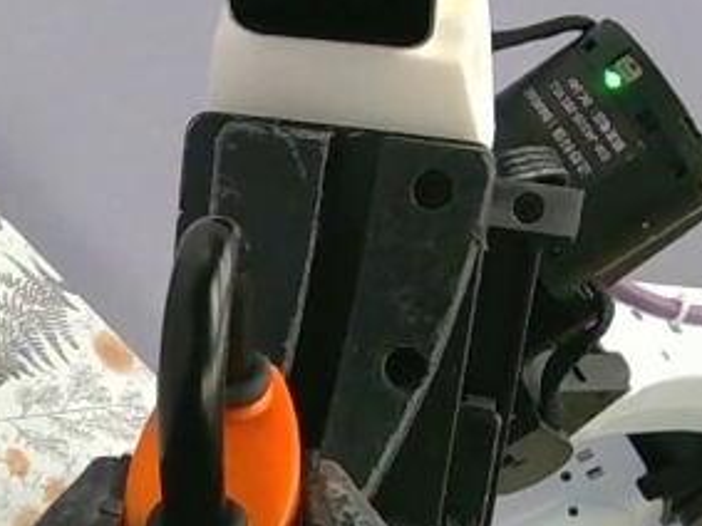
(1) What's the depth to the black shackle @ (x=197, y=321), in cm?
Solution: 10.7 cm
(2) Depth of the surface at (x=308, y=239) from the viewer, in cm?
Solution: 19.6 cm
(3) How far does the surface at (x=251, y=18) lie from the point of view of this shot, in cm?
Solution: 22.0 cm
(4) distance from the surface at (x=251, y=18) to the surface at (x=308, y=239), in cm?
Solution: 5.2 cm
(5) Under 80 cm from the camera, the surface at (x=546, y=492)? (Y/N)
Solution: Y
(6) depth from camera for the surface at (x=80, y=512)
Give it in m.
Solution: 0.112 m
